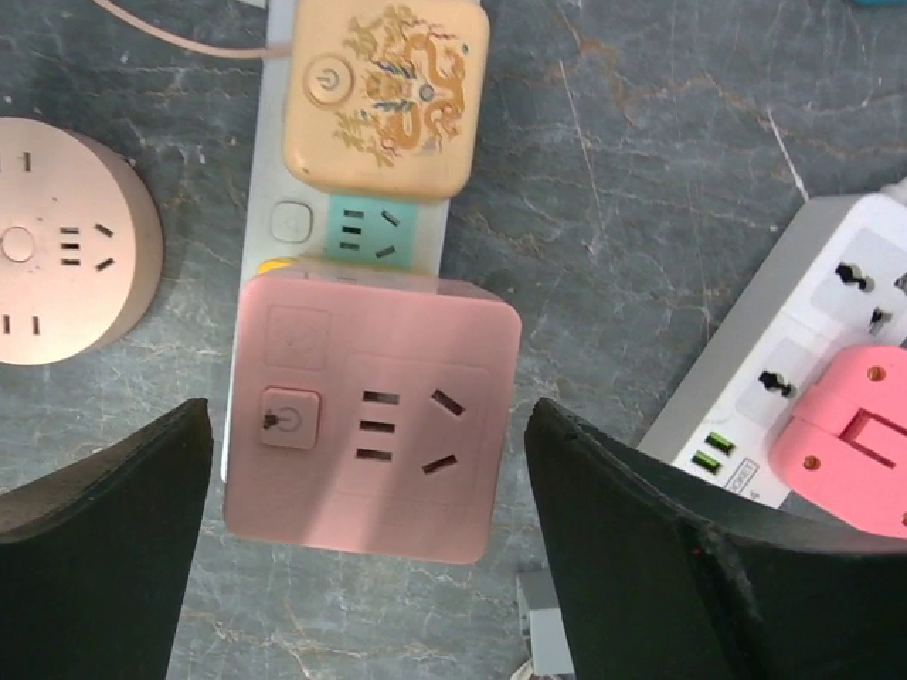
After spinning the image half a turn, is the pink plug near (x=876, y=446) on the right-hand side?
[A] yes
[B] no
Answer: [B] no
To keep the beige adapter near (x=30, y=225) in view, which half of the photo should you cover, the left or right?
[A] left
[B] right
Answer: [B] right
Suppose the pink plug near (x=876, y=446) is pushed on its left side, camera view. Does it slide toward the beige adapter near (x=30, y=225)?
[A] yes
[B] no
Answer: [B] no
